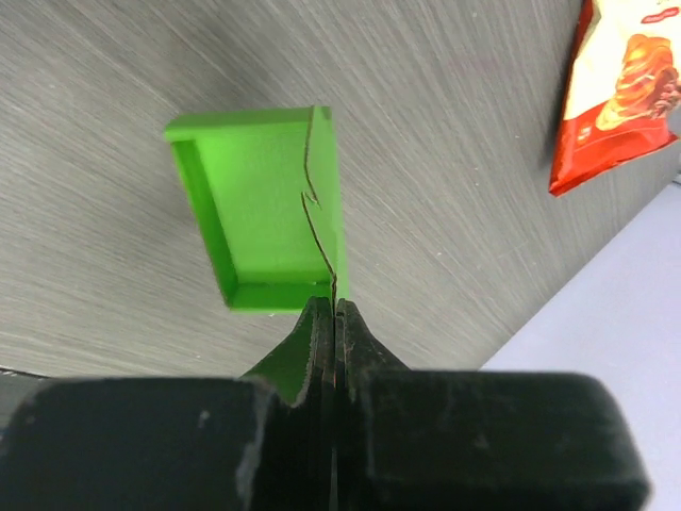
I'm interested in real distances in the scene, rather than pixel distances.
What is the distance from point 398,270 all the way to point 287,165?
0.280m

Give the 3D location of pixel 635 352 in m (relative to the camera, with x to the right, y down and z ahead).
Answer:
(0.492, 0.159, 0.691)

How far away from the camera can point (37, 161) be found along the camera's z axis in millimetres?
238

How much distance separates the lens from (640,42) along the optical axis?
1.355ft

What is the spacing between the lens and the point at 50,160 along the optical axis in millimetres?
241

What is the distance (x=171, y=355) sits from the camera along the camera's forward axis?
373 millimetres

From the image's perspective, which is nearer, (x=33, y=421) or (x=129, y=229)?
(x=33, y=421)

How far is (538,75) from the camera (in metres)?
0.408

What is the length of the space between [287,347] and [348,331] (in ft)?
0.059

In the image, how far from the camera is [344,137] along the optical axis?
13.20 inches

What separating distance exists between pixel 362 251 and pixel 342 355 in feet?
1.092

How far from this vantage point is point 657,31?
415mm

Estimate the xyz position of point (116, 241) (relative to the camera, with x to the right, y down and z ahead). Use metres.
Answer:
(-0.156, -0.012, 0.289)

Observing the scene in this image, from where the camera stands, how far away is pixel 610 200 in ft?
2.146

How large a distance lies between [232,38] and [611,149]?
437 millimetres

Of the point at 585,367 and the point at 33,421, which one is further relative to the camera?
the point at 585,367

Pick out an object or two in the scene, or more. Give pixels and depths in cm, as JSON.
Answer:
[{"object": "paper box", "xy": [261, 208], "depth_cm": 23.4}]

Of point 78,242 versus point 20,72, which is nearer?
point 20,72
